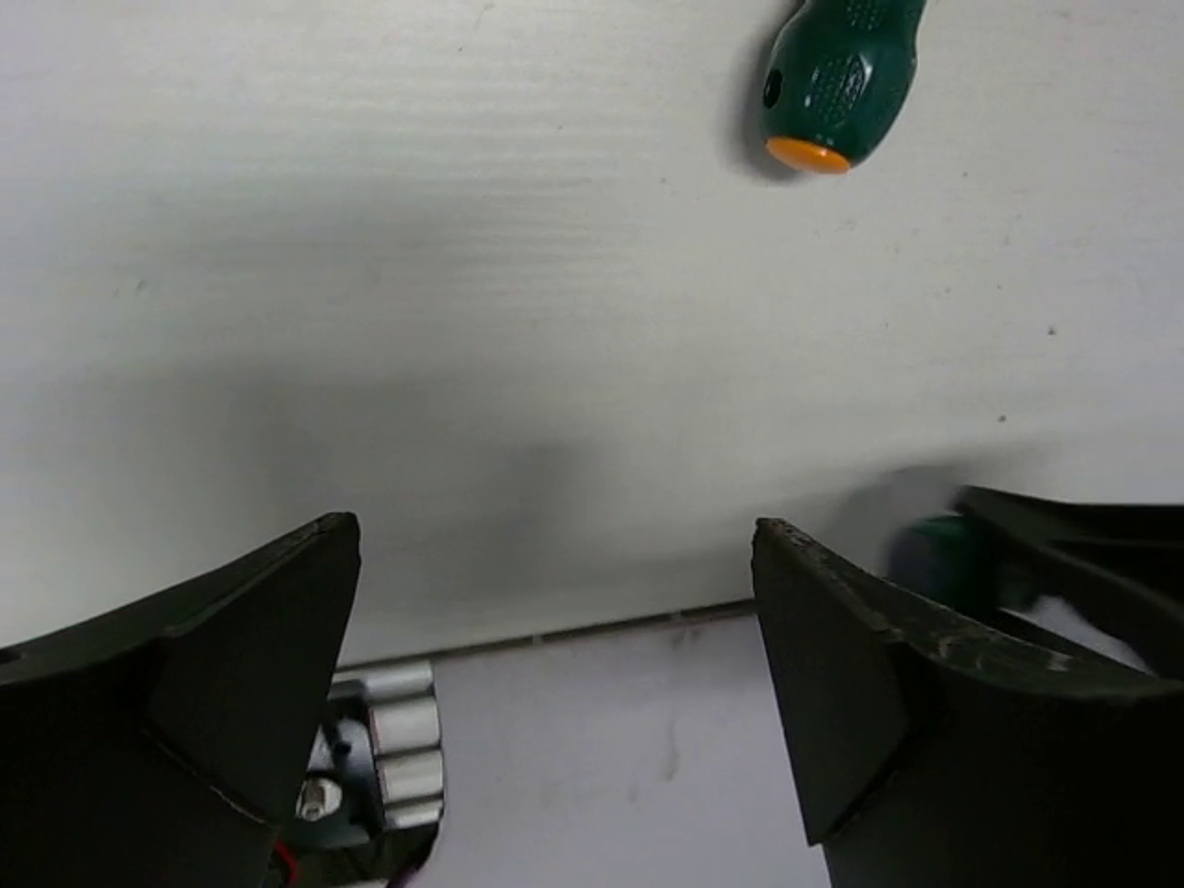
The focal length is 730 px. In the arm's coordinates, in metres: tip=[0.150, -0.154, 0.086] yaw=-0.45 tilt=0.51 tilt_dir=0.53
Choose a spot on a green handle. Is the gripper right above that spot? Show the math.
Green handle: at (844, 54)
Going straight down, the gripper lands at: (487, 397)
Gap right in the picture ≈ 0.082 m
Gap up in the picture ≈ 0.088 m
Picture right, in the arm's axes = (cos(yaw), sin(yaw)) = (cos(-0.45), sin(-0.45)) = (0.900, -0.435)
Picture up, in the arm's axes = (-sin(yaw), cos(yaw)) = (0.435, 0.900)
Move = gap right × picture right + gap up × picture up = 0.082 × (0.900, -0.435) + 0.088 × (0.435, 0.900) = (0.112, 0.044) m
Goal = tip + move = (0.150, -0.154) + (0.112, 0.044) = (0.262, -0.110) m
Length of the move = √(0.112² + 0.044²) = 0.120 m
Lined up (within 0.02 m)? 0.120 ≥ 0.02, so no
